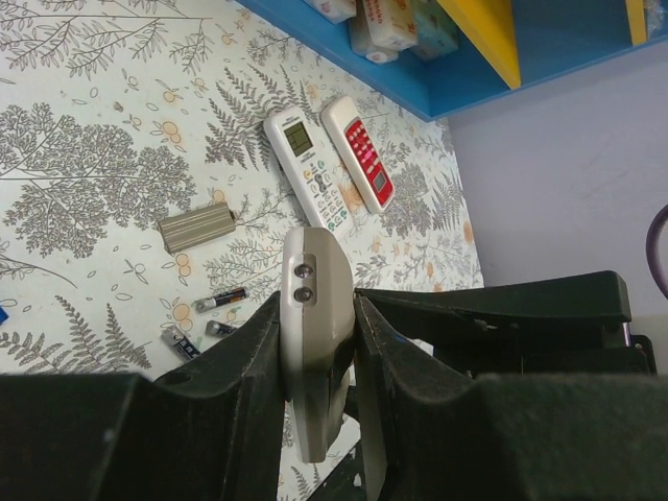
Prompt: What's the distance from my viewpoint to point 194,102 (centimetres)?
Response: Maybe 31.3 cm.

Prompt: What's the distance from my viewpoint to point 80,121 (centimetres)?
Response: Maybe 24.8 cm.

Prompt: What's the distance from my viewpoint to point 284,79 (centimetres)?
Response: Maybe 39.6 cm.

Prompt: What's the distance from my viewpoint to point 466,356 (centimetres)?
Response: Maybe 21.7 cm.

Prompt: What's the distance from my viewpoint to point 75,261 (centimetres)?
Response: Maybe 23.7 cm.

